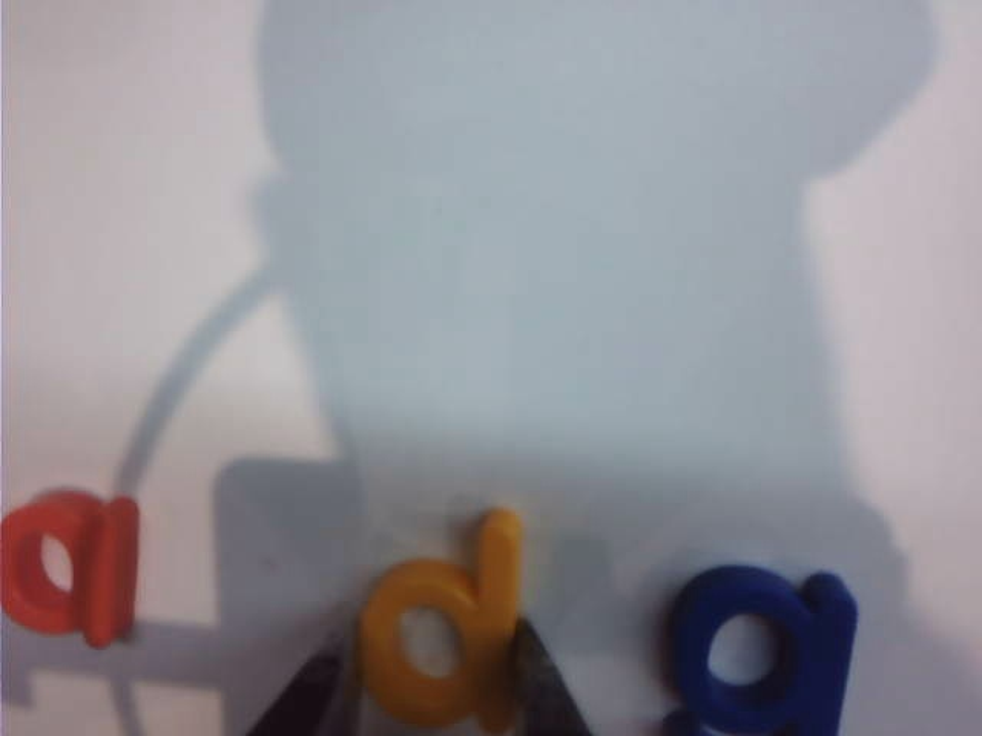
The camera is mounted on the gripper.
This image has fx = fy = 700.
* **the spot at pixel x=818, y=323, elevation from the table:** 0.0 in.
